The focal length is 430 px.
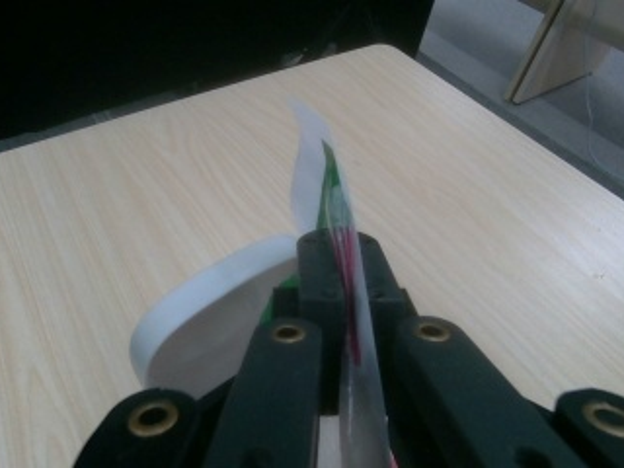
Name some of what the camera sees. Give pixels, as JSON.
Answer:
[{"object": "packet", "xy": [330, 186]}]

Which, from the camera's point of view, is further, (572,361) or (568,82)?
(568,82)

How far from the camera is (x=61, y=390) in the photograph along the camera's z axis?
0.269m

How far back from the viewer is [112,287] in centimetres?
31.9

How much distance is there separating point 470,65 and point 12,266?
194.3 cm

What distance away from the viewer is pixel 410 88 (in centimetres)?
53.1

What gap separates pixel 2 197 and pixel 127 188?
0.107 m

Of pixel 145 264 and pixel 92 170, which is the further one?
pixel 92 170

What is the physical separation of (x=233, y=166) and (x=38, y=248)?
0.183 meters

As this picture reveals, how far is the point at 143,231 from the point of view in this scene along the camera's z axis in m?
0.355

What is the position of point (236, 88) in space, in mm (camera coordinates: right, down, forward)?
(-88, -171, 494)

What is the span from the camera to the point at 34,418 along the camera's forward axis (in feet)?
0.842

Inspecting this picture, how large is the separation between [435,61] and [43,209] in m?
1.857

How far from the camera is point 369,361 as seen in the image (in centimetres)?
7.3

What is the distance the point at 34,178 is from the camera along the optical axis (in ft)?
1.244

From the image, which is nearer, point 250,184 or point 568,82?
point 250,184

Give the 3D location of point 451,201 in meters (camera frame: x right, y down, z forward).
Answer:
(0.133, -0.031, 0.412)

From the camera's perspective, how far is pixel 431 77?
0.553m
